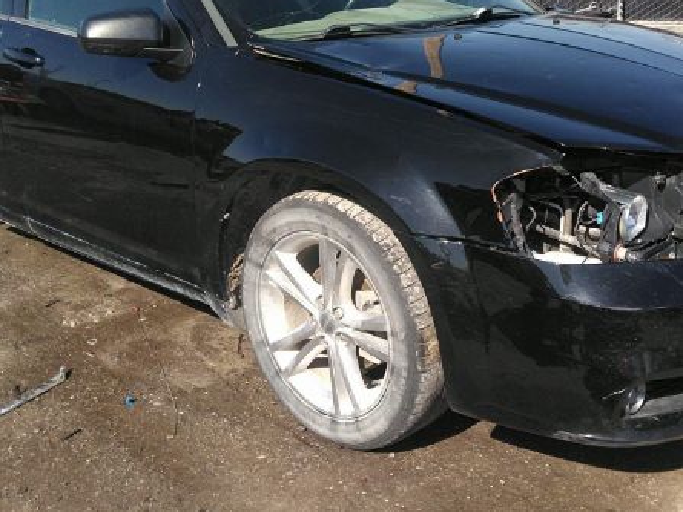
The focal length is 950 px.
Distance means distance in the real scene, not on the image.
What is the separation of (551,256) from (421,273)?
360 millimetres

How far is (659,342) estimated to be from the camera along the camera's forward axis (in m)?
2.41

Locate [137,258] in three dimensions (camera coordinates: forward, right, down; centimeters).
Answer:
(362, -76, 0)

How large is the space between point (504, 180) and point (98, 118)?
1700 mm

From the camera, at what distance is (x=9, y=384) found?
3.64 m

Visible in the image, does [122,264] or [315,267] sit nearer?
[315,267]

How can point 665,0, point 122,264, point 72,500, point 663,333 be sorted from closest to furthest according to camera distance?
point 663,333
point 72,500
point 122,264
point 665,0

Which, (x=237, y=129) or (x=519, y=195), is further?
(x=237, y=129)

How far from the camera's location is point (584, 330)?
240 cm

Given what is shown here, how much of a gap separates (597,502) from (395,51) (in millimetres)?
1527

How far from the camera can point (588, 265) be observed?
243 cm

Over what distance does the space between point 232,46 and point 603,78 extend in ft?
3.97

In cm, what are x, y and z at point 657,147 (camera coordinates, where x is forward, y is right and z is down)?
(248, 84, -29)

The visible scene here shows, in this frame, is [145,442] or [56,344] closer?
[145,442]

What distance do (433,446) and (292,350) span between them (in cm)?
55

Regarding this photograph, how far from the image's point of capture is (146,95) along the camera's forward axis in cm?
333

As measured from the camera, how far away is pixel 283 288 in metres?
3.06

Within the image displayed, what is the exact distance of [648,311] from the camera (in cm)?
238

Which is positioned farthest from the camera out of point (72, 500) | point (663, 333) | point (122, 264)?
point (122, 264)

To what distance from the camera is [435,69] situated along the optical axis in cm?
291

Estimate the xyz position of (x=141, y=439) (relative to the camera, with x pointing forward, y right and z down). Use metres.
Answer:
(3.23, -0.65, 0.60)

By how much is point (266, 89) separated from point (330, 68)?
22 cm

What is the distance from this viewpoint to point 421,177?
102 inches
